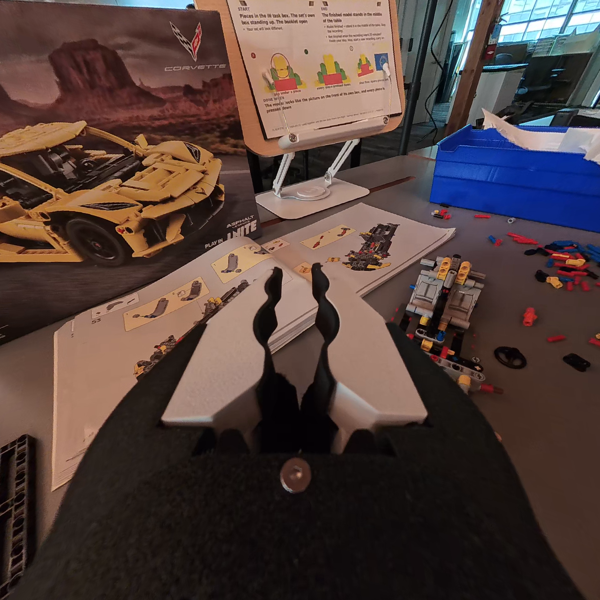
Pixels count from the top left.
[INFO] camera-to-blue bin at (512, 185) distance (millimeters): 402
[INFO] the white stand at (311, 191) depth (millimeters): 560
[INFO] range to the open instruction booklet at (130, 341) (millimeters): 274
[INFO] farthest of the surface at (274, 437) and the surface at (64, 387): surface at (64, 387)
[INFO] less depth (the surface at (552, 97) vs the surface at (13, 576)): surface at (13, 576)
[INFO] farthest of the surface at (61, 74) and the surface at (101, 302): surface at (101, 302)
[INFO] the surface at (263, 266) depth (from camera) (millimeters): 329
